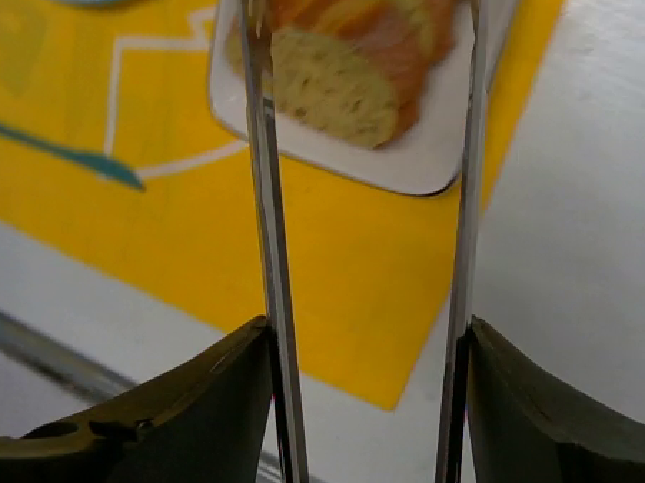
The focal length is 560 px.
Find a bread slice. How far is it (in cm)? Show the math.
Pixel: (351, 66)
Edge pixels: (273, 61), (425, 65)
Span in pixels = √((425 - 273)² + (65 - 61)²) = 152 px
Physical span ≈ 7.7 cm
Depth = focal length · physical span / span in pixels = 560 · 7.7 / 152 = 28.4 cm
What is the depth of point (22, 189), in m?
0.415
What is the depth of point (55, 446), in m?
0.063
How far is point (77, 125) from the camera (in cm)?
38.4
